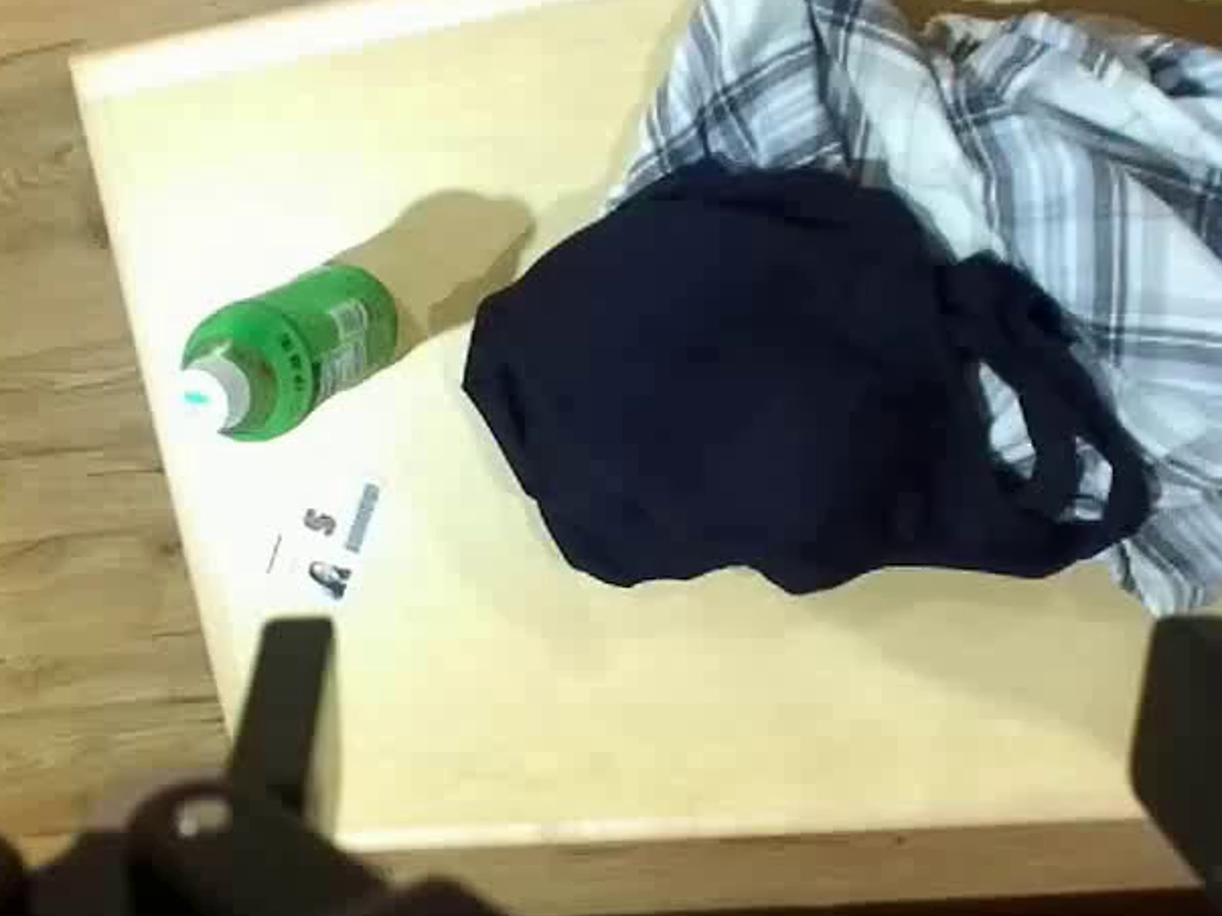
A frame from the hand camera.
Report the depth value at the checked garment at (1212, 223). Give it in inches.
~25.1 in.
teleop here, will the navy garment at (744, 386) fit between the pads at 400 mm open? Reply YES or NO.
YES.
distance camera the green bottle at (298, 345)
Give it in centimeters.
~68.7 cm.
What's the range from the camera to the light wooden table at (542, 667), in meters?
~0.869 m.
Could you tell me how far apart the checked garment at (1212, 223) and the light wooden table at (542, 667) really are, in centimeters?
~41.8 cm.
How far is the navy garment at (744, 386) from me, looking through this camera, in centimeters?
~73.1 cm.
